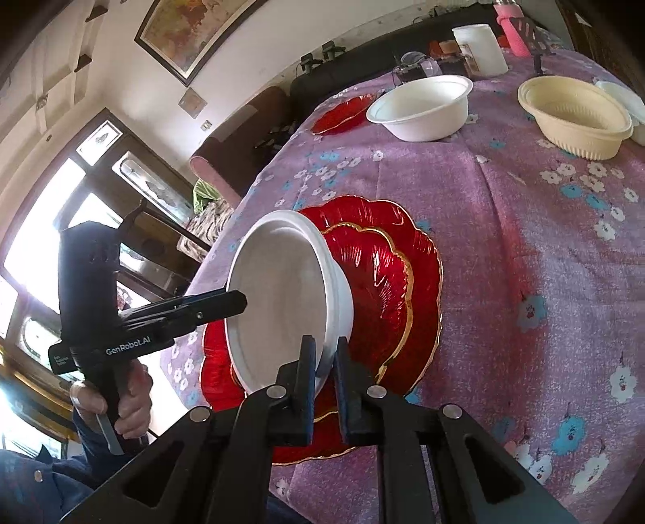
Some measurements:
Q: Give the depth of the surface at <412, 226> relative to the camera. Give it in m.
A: 0.14
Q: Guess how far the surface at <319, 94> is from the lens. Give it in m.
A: 1.33
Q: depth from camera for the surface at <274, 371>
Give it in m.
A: 0.18
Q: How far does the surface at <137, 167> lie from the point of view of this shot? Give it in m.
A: 2.38
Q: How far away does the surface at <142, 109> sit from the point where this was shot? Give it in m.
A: 1.91
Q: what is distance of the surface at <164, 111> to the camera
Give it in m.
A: 1.94
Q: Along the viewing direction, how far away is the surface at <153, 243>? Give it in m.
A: 0.89
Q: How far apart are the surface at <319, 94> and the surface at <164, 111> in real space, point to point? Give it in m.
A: 1.98
